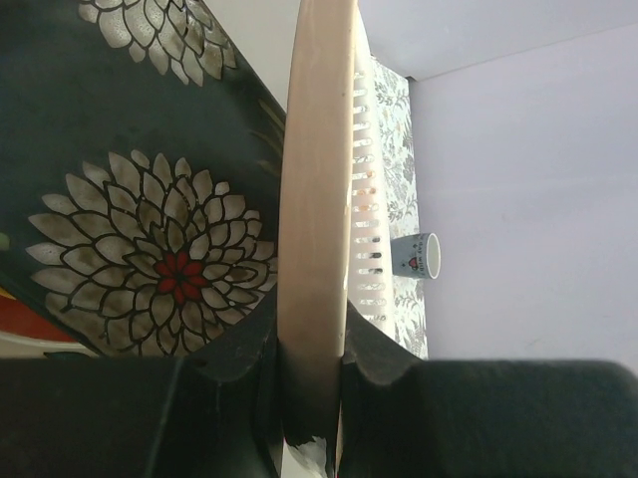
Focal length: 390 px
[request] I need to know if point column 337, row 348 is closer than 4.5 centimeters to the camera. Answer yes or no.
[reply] No
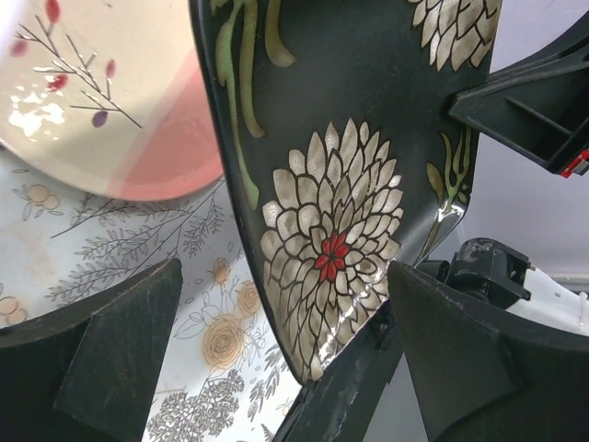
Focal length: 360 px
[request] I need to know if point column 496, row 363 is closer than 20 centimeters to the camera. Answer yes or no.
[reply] Yes
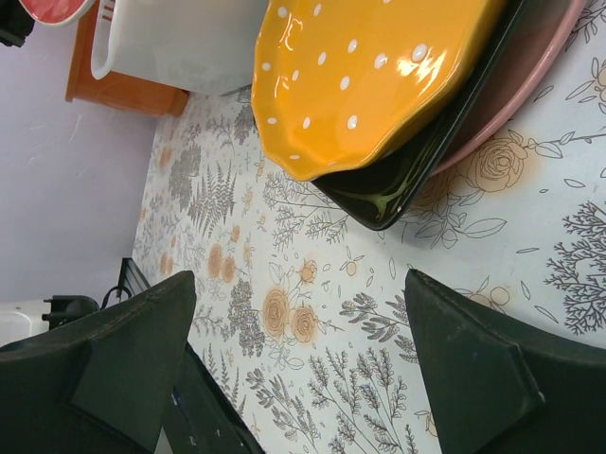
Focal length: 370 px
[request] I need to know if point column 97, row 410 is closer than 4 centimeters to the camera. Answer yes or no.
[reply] No
